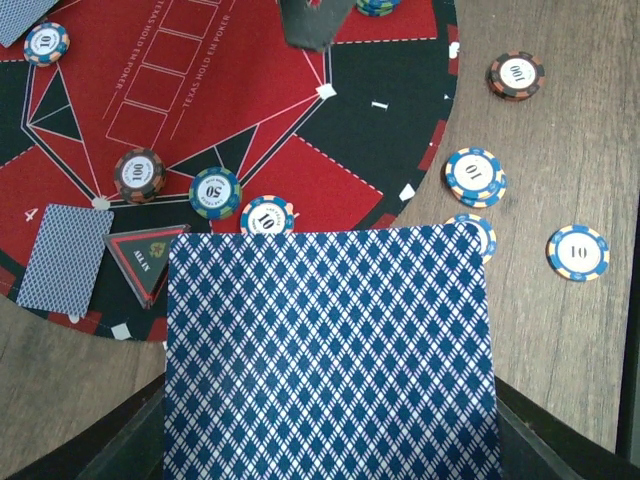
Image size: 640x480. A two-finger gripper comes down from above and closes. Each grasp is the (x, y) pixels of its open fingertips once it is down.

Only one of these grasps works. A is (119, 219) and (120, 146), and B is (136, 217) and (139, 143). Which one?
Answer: B

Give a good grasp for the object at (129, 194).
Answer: [[121, 213], [169, 148]]

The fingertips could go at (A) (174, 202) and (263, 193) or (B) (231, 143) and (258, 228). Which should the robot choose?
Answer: A

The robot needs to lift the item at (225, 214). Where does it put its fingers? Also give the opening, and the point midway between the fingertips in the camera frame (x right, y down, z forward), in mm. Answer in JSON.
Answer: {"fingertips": [[186, 195], [251, 193]], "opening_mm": 53, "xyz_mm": [-83, -39, 307]}

